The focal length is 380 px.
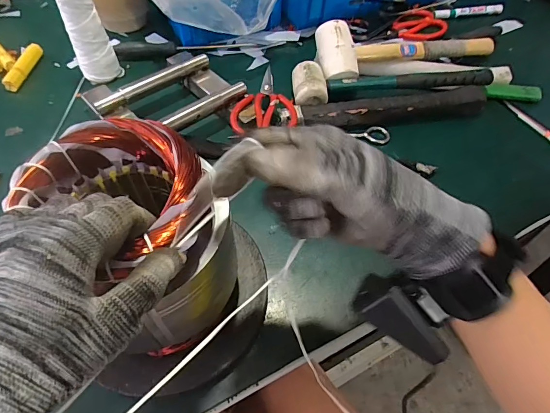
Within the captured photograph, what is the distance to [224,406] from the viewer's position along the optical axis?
0.34 m

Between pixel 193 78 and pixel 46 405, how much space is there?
0.49m

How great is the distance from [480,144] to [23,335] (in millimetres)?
528

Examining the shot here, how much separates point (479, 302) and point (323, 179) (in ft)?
0.40

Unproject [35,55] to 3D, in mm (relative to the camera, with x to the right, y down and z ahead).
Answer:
(-385, -243, 606)

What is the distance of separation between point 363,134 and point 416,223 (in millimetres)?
326

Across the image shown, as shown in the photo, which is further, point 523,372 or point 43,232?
point 523,372

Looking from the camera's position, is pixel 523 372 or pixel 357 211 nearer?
pixel 357 211

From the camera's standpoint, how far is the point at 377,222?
21.4 centimetres

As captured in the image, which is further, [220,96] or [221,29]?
[221,29]

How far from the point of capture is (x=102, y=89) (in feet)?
1.81

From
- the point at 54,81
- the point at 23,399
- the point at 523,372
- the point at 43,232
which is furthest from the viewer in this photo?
the point at 54,81

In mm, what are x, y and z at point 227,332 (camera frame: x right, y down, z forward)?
(-45, 119, 357)

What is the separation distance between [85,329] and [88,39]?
0.50 m

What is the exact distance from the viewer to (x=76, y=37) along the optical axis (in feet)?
1.75

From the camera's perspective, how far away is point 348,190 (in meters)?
0.20

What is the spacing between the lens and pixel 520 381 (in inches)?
9.58

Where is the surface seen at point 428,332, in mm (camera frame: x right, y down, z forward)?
(103, 85, 254)

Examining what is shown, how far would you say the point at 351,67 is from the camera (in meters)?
0.55

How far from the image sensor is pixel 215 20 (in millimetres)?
581

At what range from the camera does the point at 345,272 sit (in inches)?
15.79

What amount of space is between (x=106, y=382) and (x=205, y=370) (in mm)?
84

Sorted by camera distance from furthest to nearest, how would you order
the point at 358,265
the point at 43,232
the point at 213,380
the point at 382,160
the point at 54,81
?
1. the point at 54,81
2. the point at 358,265
3. the point at 213,380
4. the point at 382,160
5. the point at 43,232
